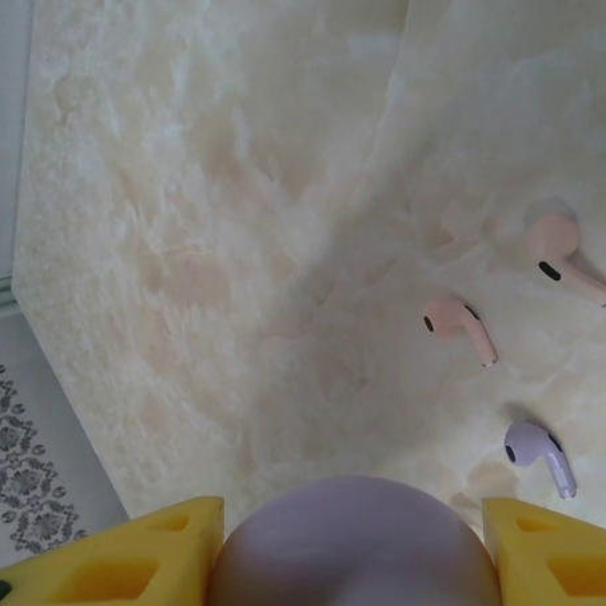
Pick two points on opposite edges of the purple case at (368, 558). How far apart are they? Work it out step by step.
Actual size: about 4.2 cm
Endpoints: (219, 558), (489, 558)
Size in pixels = 489 - 219 = 270 px
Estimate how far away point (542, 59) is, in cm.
15.4
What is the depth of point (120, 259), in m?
0.403
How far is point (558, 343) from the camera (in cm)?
17.8
